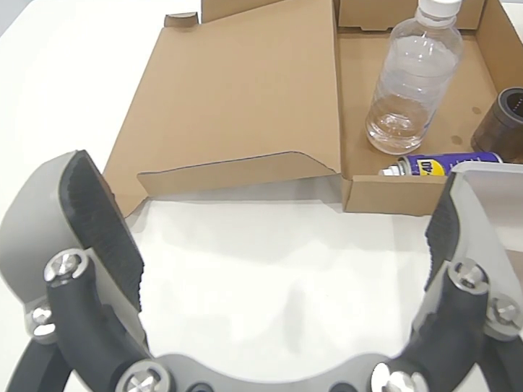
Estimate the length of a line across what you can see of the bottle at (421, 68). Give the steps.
True size ≈ 5.8 cm
Endpoints: (386, 58), (451, 77)
Size in the image = √((451 − 386)² + (77 − 58)²) = 68 px
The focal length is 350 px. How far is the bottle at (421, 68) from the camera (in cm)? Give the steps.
Depth = focal length × true size ÷ size in the image = 350 × 5.8 ÷ 68 = 29.9 cm
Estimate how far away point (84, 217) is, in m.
0.097
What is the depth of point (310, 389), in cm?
6.1
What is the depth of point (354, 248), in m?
0.335
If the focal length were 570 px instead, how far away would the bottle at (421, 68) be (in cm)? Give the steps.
Depth = focal length × true size ÷ size in the image = 570 × 5.8 ÷ 68 = 48.6 cm
